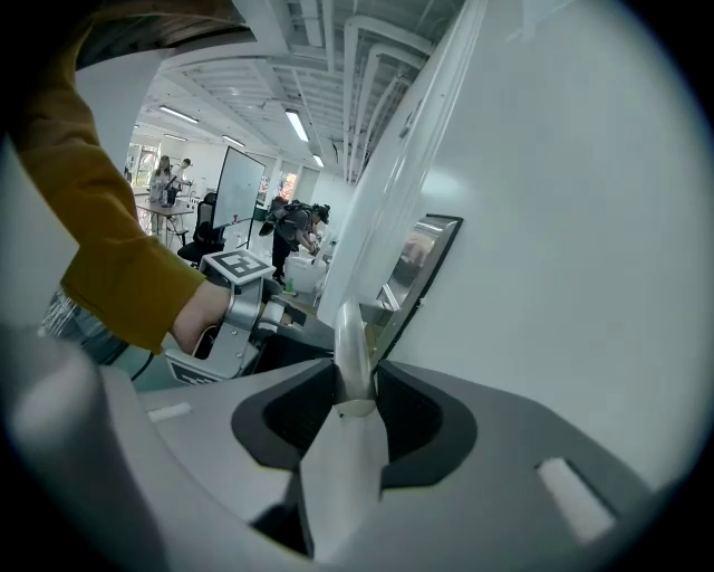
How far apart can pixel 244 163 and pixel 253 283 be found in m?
2.29

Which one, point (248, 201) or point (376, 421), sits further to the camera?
point (248, 201)

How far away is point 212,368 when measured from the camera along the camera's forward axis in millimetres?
103

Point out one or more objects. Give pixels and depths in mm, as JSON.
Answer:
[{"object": "handle", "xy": [350, 336], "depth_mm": 123}]

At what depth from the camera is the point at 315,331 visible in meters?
0.18

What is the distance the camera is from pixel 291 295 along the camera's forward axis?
257.4 cm

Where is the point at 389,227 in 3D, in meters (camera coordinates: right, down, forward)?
(0.058, -0.093, 0.278)

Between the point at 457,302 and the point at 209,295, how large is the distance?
212 millimetres

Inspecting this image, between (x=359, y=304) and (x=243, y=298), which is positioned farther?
(x=359, y=304)

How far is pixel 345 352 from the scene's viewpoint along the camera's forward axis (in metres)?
0.11

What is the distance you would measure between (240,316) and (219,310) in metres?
0.02

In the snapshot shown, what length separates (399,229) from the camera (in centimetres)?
25.4

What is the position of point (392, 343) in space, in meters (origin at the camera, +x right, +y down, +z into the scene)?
(0.038, 0.065, 0.169)

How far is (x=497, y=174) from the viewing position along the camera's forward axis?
0.295 feet

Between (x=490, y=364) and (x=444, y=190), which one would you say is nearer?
(x=490, y=364)

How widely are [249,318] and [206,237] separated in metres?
2.66

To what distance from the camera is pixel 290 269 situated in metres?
2.54

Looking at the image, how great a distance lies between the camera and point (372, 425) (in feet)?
0.47
